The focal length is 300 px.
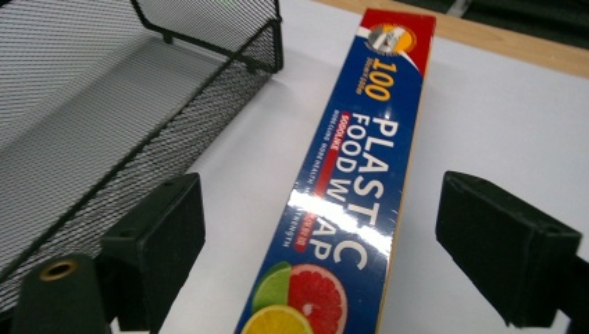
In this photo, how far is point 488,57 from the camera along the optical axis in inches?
10.57

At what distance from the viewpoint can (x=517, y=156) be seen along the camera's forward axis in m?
0.21

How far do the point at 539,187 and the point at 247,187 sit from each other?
0.20 meters

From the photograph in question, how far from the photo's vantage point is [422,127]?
0.23m

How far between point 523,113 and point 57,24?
482 mm

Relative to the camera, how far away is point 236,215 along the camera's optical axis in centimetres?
20.1

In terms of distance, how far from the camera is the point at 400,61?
0.635 feet

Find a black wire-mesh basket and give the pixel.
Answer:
(104,118)

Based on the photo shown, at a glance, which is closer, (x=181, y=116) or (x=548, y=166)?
(x=181, y=116)

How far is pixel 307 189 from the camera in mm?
147

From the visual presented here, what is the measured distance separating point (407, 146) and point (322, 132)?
0.04 meters

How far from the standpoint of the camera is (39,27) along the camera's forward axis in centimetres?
34.5

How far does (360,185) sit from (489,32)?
286 millimetres

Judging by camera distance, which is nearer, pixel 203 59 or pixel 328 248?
pixel 328 248

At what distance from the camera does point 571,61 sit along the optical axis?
0.29m

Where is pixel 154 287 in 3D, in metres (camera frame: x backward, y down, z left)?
(-0.066, 0.026, 0.030)

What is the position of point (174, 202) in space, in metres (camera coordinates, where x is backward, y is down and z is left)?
(-0.076, 0.009, 0.030)

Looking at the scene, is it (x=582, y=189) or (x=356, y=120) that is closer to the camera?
(x=356, y=120)
